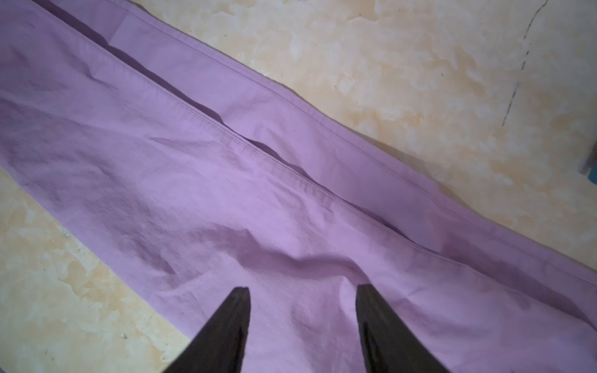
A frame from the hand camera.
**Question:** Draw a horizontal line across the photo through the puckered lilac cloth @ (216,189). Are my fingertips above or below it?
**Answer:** The fingertips appear below the puckered lilac cloth @ (216,189) in the photo.

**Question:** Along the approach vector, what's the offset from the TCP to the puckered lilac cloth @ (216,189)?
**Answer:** Something like 125 millimeters.

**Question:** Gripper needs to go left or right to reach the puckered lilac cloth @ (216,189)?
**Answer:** Left, no doubt.

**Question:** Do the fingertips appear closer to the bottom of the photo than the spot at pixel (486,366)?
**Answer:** No.

